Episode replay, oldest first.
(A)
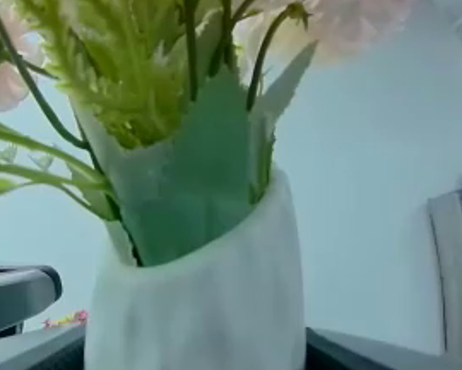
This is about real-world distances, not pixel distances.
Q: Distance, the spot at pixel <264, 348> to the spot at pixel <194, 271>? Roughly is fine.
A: 0.03 metres
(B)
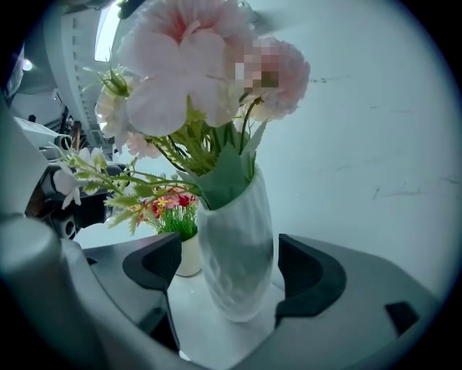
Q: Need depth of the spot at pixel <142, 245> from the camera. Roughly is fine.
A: 0.05 metres
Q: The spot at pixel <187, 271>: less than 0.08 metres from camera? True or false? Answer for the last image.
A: false
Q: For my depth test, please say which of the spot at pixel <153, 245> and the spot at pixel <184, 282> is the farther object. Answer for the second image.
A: the spot at pixel <184, 282>
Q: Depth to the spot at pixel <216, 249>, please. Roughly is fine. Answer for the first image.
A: 0.08 metres
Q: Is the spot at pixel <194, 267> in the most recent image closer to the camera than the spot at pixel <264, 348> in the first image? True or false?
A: false
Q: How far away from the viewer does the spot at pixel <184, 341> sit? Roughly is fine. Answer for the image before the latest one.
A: 0.07 metres
